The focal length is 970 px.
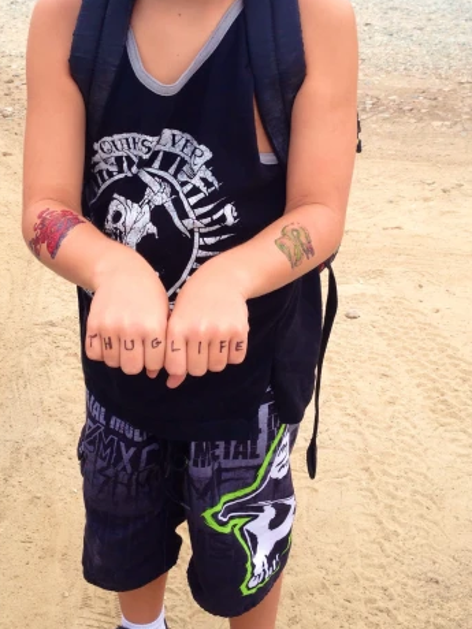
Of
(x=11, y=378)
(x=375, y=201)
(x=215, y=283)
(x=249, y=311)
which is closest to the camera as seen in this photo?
(x=215, y=283)

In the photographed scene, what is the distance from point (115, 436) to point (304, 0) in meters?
0.80

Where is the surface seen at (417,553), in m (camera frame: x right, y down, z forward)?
(0.44, 0.58, 2.42)

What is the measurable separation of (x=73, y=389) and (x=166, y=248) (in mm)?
1519

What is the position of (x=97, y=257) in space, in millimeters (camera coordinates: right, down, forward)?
(-193, -79, 1347)

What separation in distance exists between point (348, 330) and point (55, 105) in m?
1.91

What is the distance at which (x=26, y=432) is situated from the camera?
277 centimetres

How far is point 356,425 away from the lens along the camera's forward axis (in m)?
2.81

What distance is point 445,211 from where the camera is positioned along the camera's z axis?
3.88 m

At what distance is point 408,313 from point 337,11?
1966mm

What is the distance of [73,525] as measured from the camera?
2.48 meters

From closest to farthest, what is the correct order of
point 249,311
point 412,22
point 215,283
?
1. point 215,283
2. point 249,311
3. point 412,22

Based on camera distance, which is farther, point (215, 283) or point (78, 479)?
point (78, 479)

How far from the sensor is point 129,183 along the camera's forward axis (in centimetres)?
148

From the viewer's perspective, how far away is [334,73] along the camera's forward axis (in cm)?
141

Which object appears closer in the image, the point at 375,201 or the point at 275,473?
the point at 275,473

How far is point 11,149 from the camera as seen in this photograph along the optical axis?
4316 millimetres

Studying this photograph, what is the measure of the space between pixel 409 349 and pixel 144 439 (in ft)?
5.20

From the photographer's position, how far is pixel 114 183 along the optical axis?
4.92 feet

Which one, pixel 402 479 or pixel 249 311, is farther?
pixel 402 479

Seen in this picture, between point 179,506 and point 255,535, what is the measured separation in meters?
0.19

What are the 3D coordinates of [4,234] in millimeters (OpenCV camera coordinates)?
(-890, -307, 3687)

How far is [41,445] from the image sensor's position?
107 inches
